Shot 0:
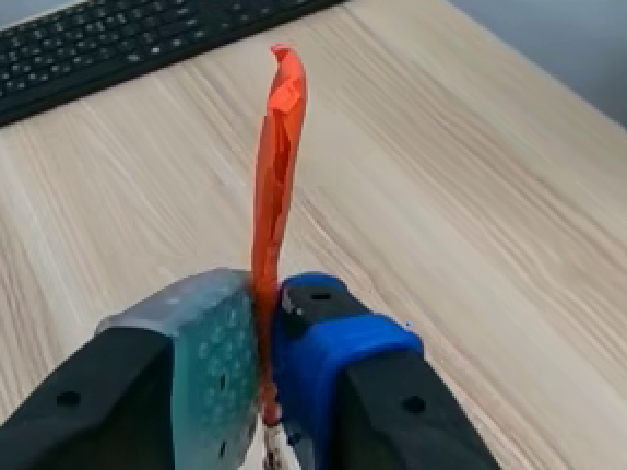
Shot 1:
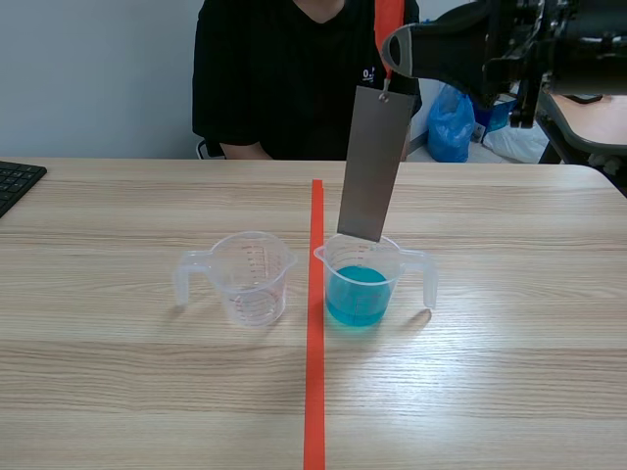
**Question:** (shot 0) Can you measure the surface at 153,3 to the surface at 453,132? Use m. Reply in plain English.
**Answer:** Straight-line distance, the surface at 153,3 to the surface at 453,132: 0.314 m.

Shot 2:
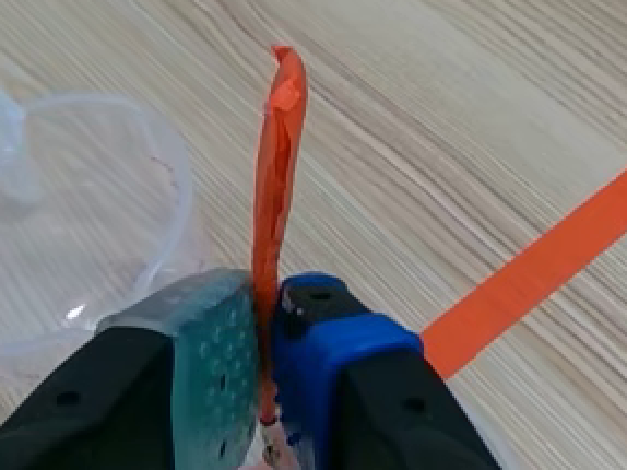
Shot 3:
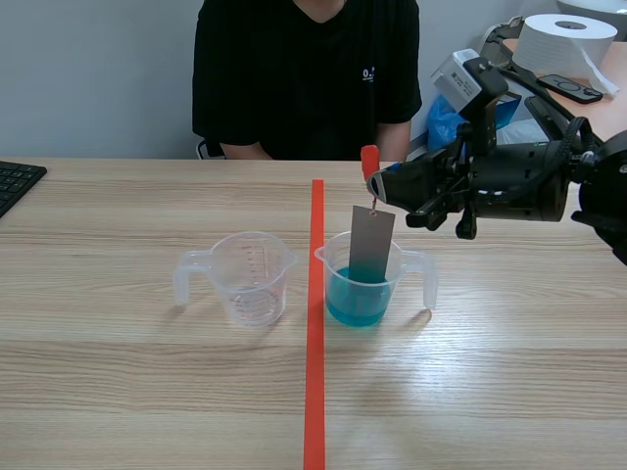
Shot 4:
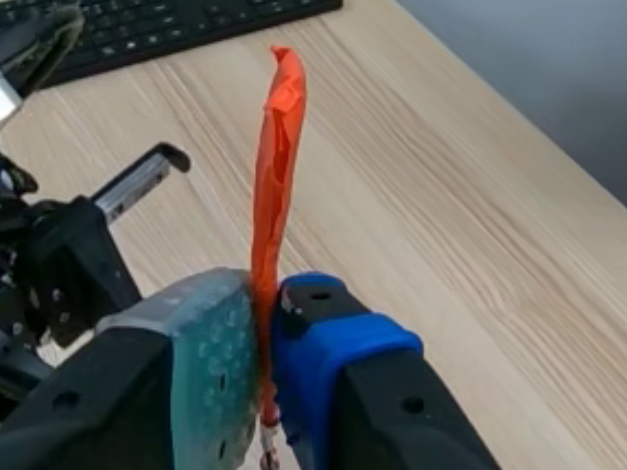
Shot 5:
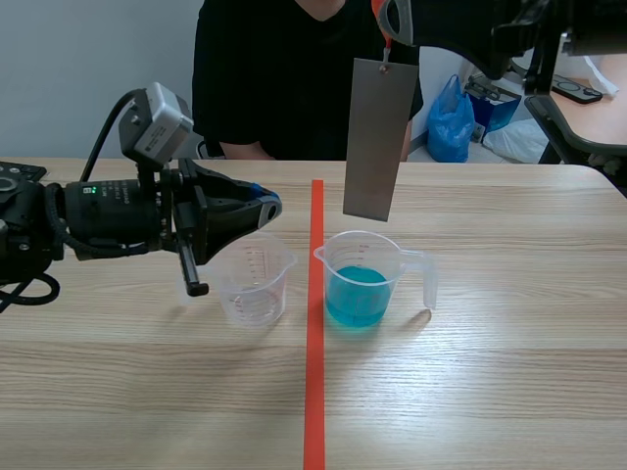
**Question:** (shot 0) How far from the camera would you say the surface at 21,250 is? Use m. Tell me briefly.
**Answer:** The surface at 21,250 sits 0.595 m from the camera.

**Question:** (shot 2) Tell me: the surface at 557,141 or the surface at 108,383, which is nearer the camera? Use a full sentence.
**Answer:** Comparing the surface at 557,141 and the surface at 108,383, the smaller distance from the camera belongs to the surface at 108,383.

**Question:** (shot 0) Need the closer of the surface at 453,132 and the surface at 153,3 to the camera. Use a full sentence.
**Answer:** Comparing the surface at 453,132 with the surface at 153,3, the nearer to the camera is the surface at 453,132.

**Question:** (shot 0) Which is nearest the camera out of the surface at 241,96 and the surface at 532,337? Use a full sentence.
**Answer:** Weighing the surface at 241,96 against the surface at 532,337 for camera distance, the nearer is the surface at 532,337.

